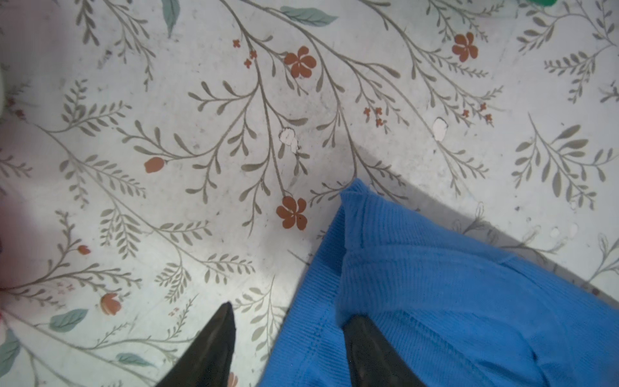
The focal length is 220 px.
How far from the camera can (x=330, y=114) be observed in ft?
0.390

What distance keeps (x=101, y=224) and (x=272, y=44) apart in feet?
0.432

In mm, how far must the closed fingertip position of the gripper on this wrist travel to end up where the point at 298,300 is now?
33

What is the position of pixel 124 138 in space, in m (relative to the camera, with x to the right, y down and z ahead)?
(-0.089, -0.027, 0.116)

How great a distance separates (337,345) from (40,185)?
0.187m

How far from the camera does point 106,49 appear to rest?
0.111m

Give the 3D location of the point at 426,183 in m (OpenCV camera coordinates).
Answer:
(0.078, -0.004, 0.124)

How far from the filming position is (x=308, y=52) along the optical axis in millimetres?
115

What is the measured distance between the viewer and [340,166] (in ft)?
0.399

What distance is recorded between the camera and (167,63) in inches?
4.46

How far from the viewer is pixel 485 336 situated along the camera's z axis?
127 millimetres

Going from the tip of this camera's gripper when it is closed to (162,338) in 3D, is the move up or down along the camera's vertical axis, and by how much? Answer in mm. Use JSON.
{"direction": "down", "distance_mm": 30}

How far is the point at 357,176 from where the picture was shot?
123mm

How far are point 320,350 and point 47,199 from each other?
17.3 centimetres

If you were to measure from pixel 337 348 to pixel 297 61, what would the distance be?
0.155 m

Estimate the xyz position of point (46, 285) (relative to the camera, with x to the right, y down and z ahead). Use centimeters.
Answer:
(-13.9, 5.0, 12.2)

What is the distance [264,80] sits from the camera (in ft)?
0.380

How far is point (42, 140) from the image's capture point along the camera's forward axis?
0.376 feet

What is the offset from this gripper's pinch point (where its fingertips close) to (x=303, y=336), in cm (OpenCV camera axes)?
(0.8, 2.9, 3.4)

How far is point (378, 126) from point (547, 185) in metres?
0.107

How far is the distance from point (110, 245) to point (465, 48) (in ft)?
0.724

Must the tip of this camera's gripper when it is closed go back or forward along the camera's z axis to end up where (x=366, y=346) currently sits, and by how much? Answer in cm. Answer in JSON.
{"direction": "back", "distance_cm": 2.5}
